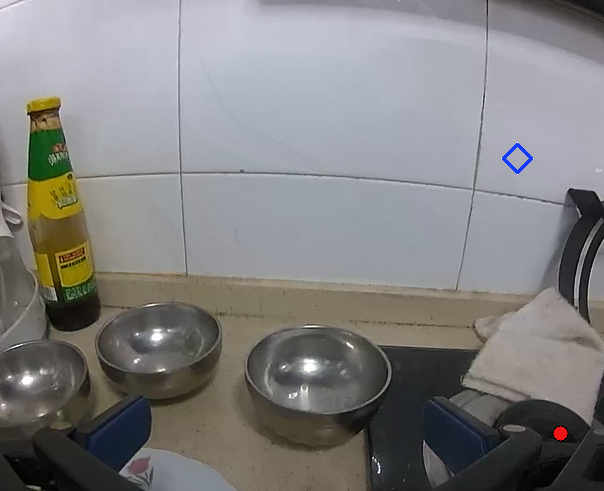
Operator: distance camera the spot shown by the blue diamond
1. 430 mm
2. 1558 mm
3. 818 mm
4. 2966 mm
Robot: 1
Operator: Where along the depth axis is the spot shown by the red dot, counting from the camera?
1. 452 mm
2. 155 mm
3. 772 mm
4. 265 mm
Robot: 4
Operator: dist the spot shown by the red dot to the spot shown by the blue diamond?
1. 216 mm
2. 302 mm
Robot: 2
